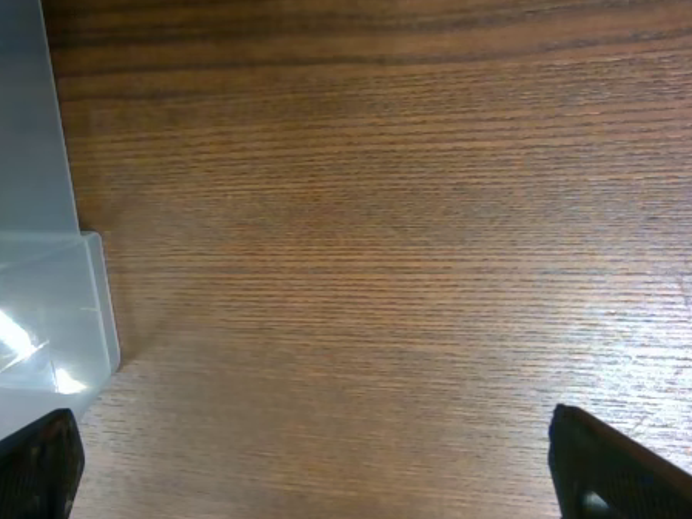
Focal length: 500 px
In three-dimensional space, how far apart are the surface at (245, 156) and the surface at (228, 304)?
Answer:
0.061 meters
In three-dimensional space, how far apart are the surface at (251, 43) and the surface at (567, 114)?
Answer:
0.107 meters
In three-dimensional space, how far apart are the surface at (170, 441) and the surface at (399, 242)?
Answer:
0.144 meters
I'd like the distance from the camera to the surface at (170, 441).
Answer:
0.230 meters
What depth does the camera see the surface at (567, 114) at?
Answer:
0.165 meters
Tell me if the surface at (399, 242) is nearer to the camera than 0.25 meters. Answer yes or no.
Answer:
yes
